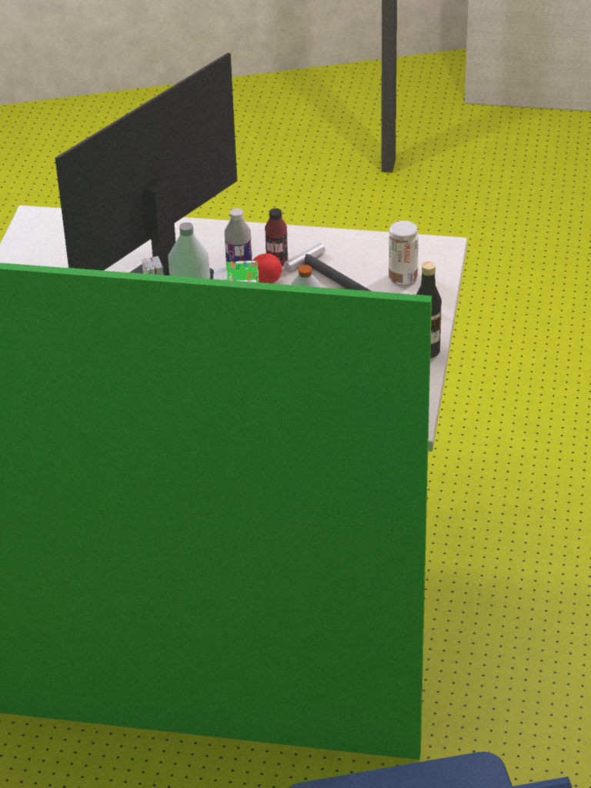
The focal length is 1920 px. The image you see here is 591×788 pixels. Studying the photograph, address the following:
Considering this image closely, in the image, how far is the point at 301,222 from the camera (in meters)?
6.00

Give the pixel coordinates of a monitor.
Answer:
(148, 171)

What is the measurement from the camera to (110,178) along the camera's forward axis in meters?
4.17

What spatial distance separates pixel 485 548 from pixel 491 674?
1.402ft

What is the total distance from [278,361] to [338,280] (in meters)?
0.82

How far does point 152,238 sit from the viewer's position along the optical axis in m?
4.36

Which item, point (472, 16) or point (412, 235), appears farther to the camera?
point (472, 16)

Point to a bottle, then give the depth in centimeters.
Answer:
(276,235), 446.3 centimeters

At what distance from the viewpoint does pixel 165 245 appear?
437.8 cm

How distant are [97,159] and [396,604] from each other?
1.14 m

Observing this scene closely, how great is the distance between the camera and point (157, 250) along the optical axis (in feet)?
14.35

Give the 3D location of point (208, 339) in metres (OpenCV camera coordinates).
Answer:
(-0.165, -0.103, 3.655)

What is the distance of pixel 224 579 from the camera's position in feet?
13.32

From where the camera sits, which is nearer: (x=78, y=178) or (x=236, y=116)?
(x=78, y=178)

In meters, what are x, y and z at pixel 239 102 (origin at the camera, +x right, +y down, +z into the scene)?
(-0.191, -0.998, 6.573)

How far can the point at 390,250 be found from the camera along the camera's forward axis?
14.452 ft

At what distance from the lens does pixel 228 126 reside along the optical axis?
443.8 cm

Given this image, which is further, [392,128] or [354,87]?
[354,87]

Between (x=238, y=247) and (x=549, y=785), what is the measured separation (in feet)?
5.48
